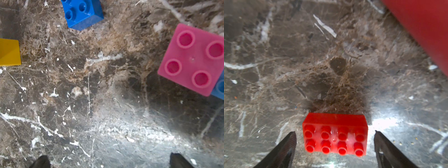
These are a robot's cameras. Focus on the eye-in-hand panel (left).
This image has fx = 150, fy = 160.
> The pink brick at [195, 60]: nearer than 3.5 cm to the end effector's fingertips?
No
